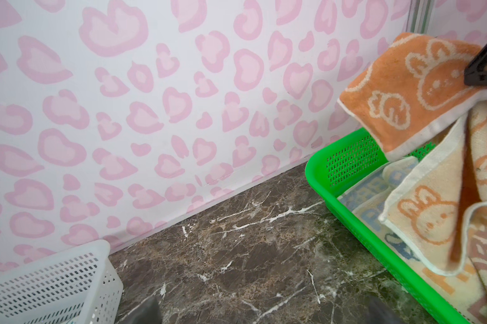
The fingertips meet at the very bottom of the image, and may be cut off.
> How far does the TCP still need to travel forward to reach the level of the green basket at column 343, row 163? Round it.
~0.36 meters
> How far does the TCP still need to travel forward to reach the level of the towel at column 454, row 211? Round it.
~0.14 meters
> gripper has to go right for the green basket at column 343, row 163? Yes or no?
yes
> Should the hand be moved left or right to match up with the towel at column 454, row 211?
right
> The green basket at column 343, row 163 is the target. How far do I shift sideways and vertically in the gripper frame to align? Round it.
0.18 meters to the right, 0.07 meters down
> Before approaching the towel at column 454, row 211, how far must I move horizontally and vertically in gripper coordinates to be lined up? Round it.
0.22 meters to the right, 0.04 meters down
